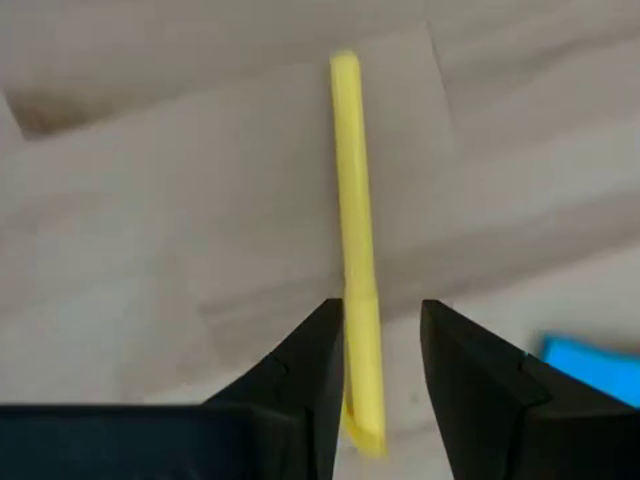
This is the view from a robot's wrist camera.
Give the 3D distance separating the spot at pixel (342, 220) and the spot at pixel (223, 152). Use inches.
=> 1.7 in.
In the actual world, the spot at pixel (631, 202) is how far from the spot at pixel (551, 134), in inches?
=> 1.6 in.
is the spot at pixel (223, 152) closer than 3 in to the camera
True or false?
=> False.
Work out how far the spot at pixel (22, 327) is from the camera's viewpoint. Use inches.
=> 5.9 in.
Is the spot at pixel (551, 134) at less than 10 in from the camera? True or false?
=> True.
